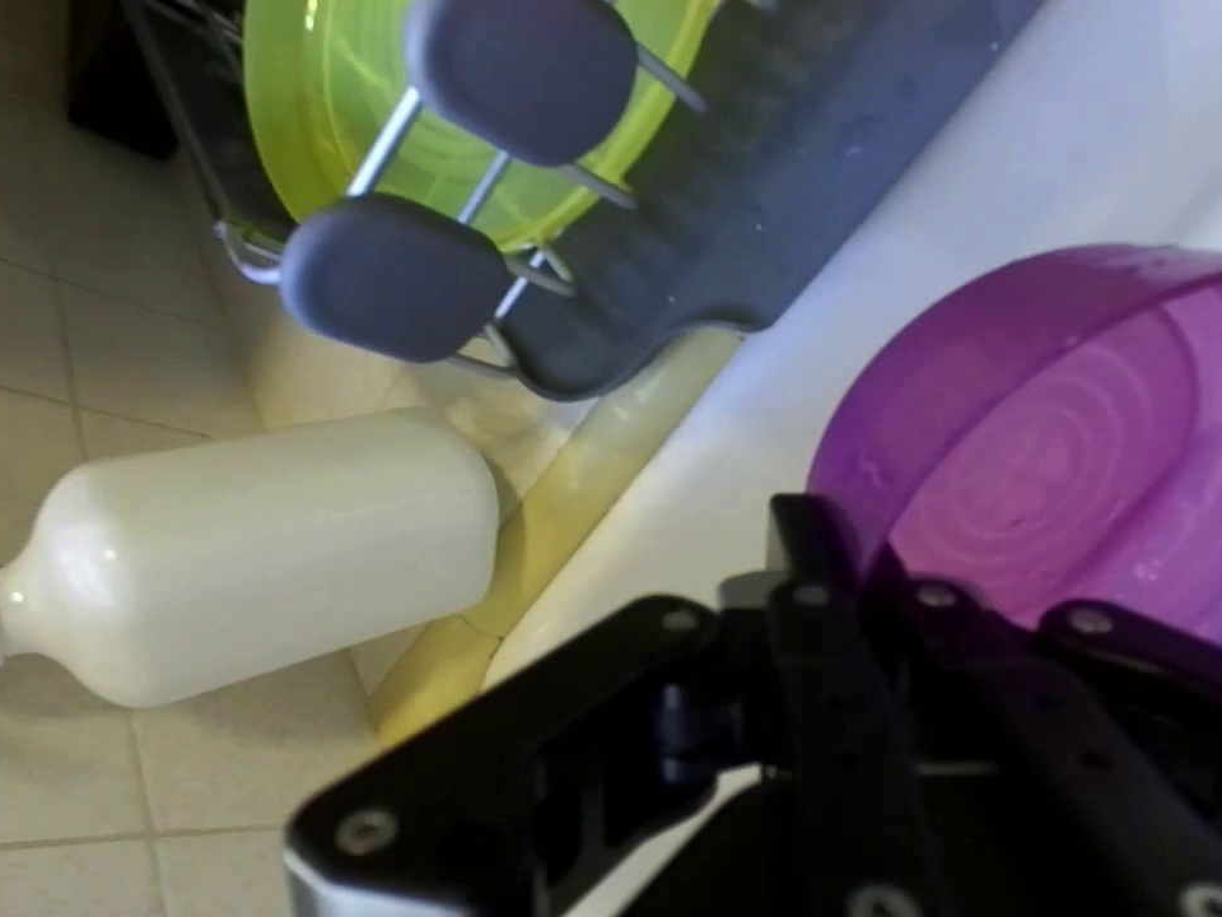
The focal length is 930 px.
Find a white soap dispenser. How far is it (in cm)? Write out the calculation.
Pixel: (270, 555)
Edge pixels: (139, 455), (180, 700)
Apparent span = √((180 − 139)² + (700 − 455)²) = 248 px
Actual span ≈ 7.8 cm
Depth = focal length × actual span ÷ apparent span = 930 × 7.8 ÷ 248 = 29.2 cm
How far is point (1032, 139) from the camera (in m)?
0.307
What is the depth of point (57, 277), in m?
0.504
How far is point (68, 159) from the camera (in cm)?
61.1
